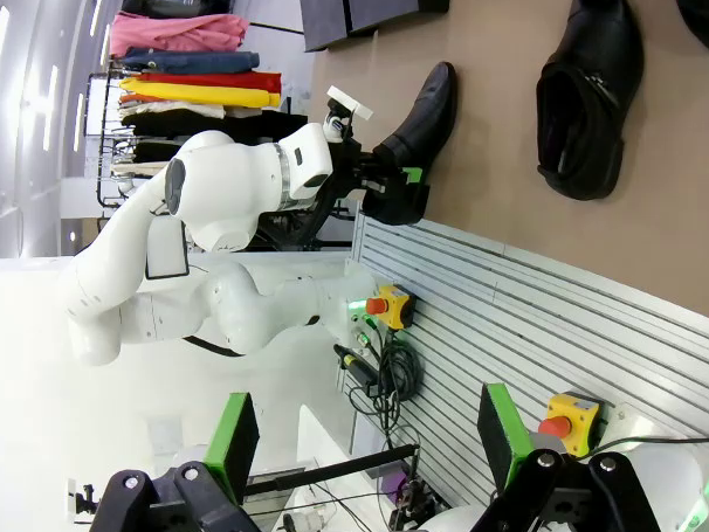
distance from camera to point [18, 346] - 0.977 meters
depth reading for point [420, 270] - 0.927 meters
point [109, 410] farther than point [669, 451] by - 0.736 meters
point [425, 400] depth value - 0.916 meters
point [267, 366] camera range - 1.387 meters
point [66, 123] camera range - 3.215 meters
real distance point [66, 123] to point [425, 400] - 4.053 meters
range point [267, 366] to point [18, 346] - 0.835 meters
